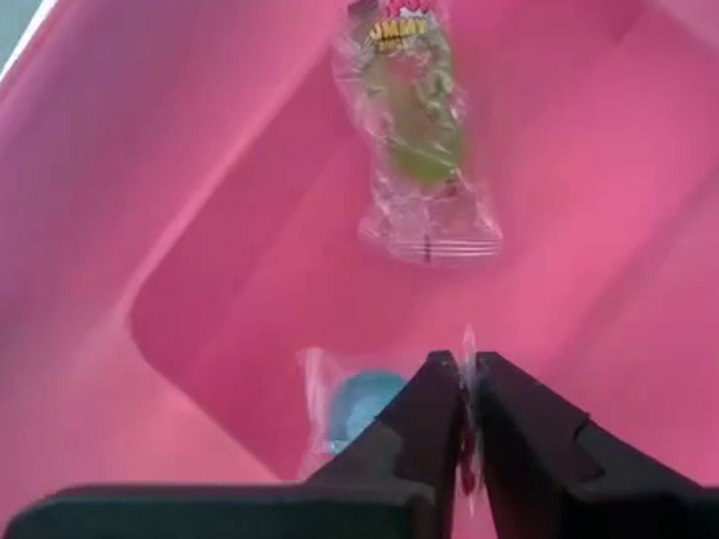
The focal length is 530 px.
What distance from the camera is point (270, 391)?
6.21 inches

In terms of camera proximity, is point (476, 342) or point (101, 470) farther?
point (101, 470)

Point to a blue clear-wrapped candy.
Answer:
[352, 403]

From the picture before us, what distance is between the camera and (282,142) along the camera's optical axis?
150mm

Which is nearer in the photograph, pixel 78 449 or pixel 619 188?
pixel 619 188

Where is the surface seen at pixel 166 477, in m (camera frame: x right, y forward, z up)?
(-0.056, 0.162, -0.061)

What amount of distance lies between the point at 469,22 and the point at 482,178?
41mm

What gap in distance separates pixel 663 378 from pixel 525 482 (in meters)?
0.09

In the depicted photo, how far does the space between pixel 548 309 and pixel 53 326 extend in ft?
0.46

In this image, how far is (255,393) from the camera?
15.9 cm

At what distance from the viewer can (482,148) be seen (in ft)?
0.46

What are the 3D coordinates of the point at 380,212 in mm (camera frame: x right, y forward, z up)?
(6, 135, 14)

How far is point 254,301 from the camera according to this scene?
0.16m

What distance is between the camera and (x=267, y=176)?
5.99 inches

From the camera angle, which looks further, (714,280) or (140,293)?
(140,293)

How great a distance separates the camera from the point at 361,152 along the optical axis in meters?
0.15

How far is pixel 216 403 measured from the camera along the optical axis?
0.16 meters
